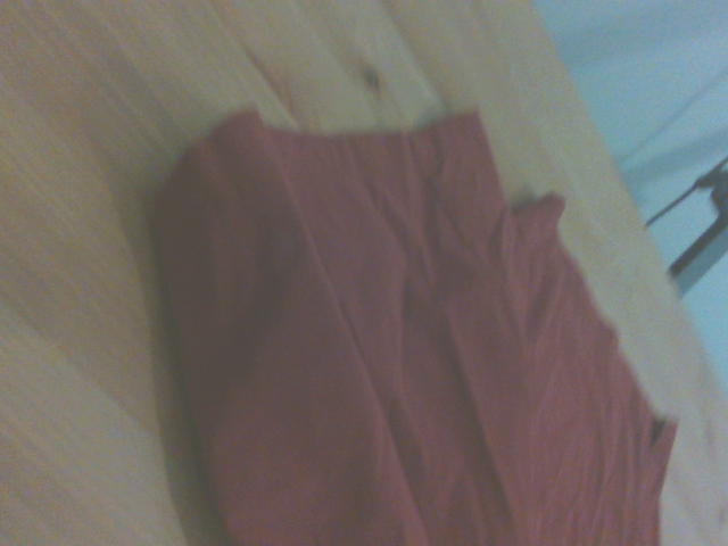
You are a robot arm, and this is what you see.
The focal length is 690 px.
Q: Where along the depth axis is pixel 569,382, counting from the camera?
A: 473mm
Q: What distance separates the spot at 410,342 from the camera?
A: 352mm
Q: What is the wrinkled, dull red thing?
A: a piece of fabric or clothing
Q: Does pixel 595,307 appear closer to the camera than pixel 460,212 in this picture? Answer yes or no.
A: No
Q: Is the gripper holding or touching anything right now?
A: No gripper fingers are clearly visible, so nothing can be seen being held.
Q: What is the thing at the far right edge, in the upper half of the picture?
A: a dark, thin-armed object, too blurry to identify
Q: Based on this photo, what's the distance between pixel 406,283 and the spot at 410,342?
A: 32mm
